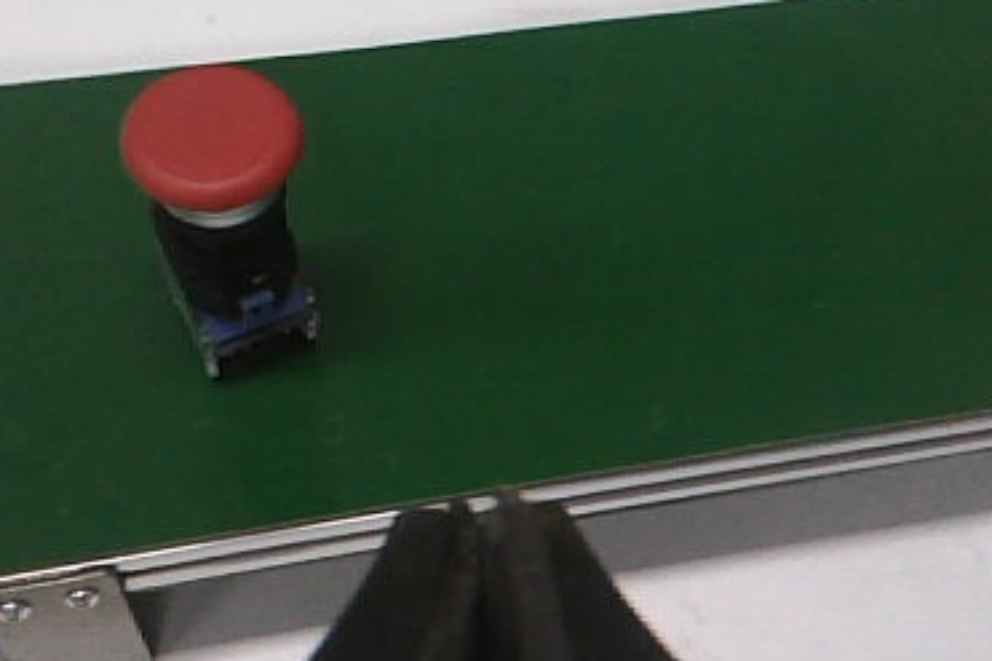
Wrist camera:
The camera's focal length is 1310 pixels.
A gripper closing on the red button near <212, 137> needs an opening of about 3.6 centimeters.
